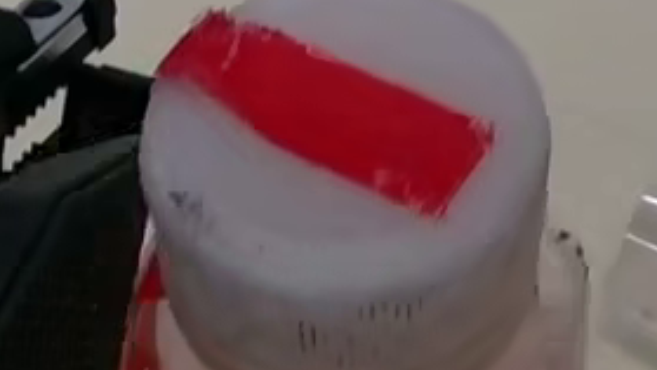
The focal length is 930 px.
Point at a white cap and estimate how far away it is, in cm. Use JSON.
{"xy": [335, 302], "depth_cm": 8.4}
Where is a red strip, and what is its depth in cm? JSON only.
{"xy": [352, 123], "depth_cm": 9.2}
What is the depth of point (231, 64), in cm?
9.7
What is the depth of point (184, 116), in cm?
9.5
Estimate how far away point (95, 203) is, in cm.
8.0
